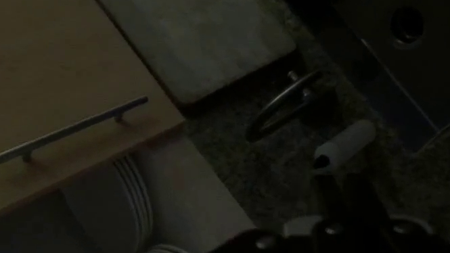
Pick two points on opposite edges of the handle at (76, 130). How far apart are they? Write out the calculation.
Real size ≈ 19.8 cm
Edges: (0, 163), (148, 100)
Size in the image = √((148 − 0)² + (163 − 100)²) = 161 px
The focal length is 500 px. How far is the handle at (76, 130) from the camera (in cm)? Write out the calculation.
Distance from the camera = focal length × real size / size in the image = 500 × 19.8 / 161 = 61.5 cm
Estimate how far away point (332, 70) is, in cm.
123.8
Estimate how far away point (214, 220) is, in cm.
66.3
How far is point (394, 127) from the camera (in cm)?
119.8
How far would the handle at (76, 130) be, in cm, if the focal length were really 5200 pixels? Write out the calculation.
Distance from the camera = focal length × real size / size in the image = 5200 × 19.8 / 161 = 639.5 cm
